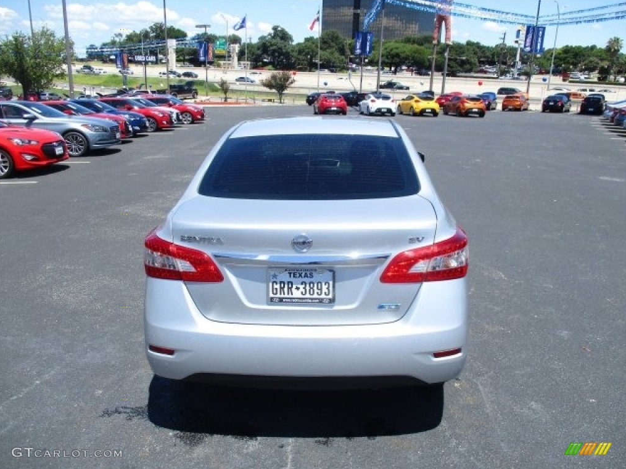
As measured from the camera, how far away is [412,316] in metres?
2.81

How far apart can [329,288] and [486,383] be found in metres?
1.62

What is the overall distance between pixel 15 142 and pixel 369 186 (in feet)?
35.4

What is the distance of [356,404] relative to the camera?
3476 millimetres

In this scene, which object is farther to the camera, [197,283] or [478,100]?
[478,100]

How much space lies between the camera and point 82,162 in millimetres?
14232

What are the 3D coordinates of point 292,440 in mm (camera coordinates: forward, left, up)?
(3115, 119, -1177)

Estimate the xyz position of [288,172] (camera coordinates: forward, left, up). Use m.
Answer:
(3.38, 0.15, 0.38)

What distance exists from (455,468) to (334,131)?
233cm

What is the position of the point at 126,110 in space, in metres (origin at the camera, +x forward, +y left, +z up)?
(23.80, 8.13, 5.42)

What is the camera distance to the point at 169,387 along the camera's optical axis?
12.0 ft

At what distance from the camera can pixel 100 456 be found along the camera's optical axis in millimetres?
2962

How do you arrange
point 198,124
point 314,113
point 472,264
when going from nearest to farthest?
point 472,264 → point 198,124 → point 314,113

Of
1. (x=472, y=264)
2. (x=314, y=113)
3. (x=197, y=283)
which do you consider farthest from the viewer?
(x=314, y=113)

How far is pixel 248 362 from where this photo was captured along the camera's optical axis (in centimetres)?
278

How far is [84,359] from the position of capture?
3.98m

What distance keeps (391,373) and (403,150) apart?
1.56m

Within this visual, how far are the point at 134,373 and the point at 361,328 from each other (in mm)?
1883

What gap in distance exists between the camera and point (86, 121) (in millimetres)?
15436

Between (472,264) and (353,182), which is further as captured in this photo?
(472,264)

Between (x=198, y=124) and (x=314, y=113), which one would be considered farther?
(x=314, y=113)

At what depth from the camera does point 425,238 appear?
2.80 m

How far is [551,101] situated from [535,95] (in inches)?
1310
